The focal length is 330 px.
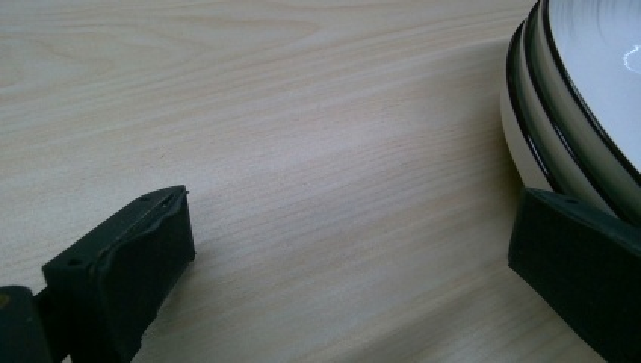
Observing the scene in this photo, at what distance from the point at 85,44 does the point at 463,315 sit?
0.586ft

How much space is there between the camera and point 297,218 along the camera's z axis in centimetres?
11.1

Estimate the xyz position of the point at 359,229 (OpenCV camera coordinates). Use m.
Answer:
(0.013, 0.016, 0.112)

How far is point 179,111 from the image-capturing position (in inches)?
4.98

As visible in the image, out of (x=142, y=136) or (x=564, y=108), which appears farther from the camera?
(x=142, y=136)

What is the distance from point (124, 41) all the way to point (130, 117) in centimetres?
4.4

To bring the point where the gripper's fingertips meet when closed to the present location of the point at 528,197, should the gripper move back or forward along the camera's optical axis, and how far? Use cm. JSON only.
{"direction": "back", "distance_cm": 3.3}

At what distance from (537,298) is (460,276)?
27 mm

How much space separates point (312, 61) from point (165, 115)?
0.069 m

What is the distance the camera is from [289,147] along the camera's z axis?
0.125 metres

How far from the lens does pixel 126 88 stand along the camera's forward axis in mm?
128

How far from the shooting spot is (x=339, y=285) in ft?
0.334

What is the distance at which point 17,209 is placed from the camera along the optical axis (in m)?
0.099

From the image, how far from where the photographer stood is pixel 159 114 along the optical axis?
0.125m

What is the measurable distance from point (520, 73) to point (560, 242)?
0.170 ft

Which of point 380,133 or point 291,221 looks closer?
point 291,221

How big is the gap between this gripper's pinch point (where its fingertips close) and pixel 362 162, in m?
0.021

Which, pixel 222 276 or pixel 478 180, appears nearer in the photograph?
pixel 222 276

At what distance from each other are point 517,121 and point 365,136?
53mm

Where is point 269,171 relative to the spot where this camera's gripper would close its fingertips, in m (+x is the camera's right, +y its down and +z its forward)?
(-0.028, -0.011, 0.005)

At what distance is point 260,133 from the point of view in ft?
0.415

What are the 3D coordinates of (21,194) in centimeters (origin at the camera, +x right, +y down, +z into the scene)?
(-9.3, 0.4, 10.2)

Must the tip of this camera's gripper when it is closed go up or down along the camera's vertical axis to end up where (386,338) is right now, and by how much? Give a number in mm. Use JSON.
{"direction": "down", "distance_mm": 38}

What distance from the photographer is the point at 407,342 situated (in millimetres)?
96

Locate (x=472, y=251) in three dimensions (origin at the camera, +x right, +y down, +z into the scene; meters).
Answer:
(0.053, 0.024, 0.114)
